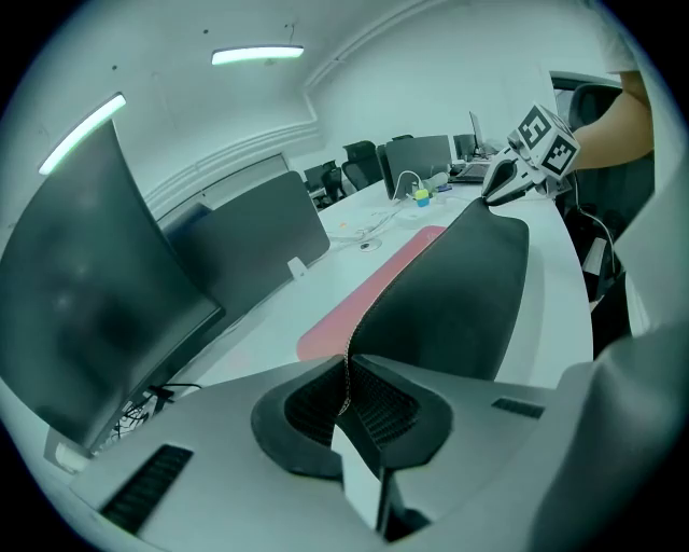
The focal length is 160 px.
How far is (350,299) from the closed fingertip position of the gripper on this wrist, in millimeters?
197

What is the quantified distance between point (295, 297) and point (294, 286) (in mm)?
48

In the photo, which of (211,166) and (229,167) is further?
(229,167)

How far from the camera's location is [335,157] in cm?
322.9

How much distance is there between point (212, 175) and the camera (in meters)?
2.17

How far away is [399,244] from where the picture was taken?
0.41m

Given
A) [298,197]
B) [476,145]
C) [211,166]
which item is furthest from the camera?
[211,166]

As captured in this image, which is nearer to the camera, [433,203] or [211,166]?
[433,203]

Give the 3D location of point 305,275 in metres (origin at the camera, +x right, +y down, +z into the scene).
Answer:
(-0.113, 0.003, 0.445)

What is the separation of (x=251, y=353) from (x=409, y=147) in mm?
927

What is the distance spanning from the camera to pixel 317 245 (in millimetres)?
458

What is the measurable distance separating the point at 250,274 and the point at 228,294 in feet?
0.24

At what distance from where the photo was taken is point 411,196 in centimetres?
67.0

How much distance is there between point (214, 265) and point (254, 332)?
0.17 meters

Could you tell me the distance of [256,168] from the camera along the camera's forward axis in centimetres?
280.4

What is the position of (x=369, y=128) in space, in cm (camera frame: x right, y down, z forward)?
(41.4, -254.3, 227.9)

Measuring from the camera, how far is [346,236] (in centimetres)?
53.7

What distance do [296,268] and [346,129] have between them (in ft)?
11.55

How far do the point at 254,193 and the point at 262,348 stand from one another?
33.1 cm

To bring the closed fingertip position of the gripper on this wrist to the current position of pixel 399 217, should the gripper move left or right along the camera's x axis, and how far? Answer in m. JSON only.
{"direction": "right", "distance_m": 0.154}

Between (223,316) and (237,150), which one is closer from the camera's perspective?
(223,316)

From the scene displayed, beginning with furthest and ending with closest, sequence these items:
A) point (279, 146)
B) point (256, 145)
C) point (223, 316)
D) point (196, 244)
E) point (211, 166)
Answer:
point (279, 146)
point (256, 145)
point (211, 166)
point (196, 244)
point (223, 316)

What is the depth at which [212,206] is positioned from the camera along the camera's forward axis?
2.48 meters

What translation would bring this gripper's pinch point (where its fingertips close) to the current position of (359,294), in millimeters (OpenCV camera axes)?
(17, -14, 199)

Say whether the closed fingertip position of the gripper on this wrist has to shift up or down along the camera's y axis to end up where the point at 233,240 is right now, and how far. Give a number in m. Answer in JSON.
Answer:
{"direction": "up", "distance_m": 0.127}

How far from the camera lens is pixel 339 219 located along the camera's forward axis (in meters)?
0.73

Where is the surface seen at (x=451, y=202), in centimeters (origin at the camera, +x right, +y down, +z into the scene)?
(33.7, -23.1, 44.4)
